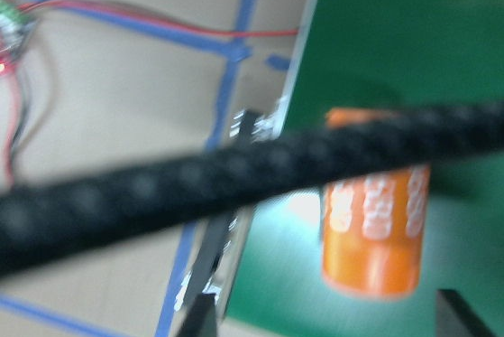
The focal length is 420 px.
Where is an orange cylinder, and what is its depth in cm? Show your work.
Pixel: (373, 219)
Opposite edges: (323, 225), (422, 234)
Size in pixels = sqrt((422 - 323)**2 + (234 - 225)**2) = 99 px
Actual size ~ 4.5 cm
Distance from the camera = focal length * actual size / size in pixels = 420 * 4.5 / 99 = 19.1 cm
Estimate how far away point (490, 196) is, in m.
0.210
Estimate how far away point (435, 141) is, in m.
0.194
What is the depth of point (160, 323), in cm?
31.8
